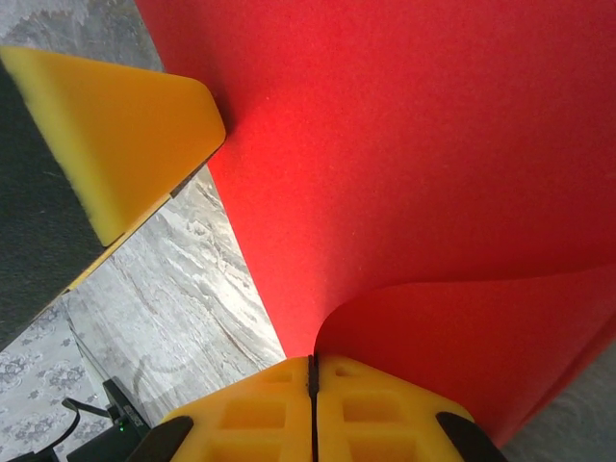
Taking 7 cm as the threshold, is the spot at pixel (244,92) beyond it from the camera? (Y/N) Y
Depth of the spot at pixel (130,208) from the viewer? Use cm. 7 cm
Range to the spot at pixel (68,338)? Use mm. 609 mm
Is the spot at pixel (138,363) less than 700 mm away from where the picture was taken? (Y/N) Y
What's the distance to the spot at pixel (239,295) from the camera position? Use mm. 124 mm
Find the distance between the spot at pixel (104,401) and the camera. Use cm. 57 cm
